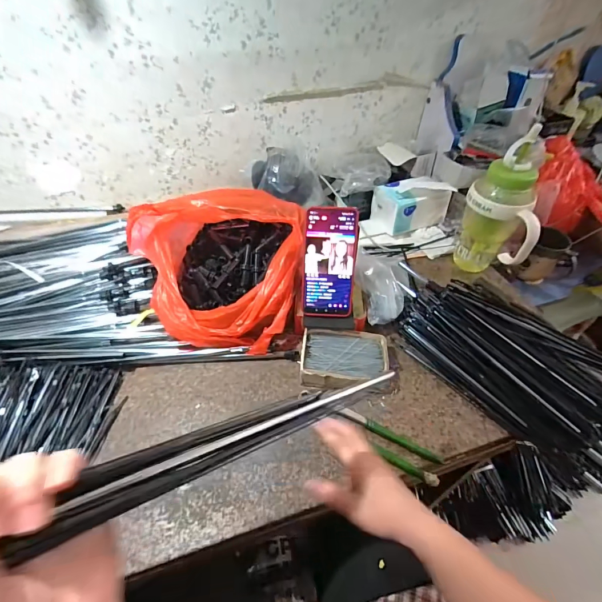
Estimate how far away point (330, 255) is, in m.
0.502
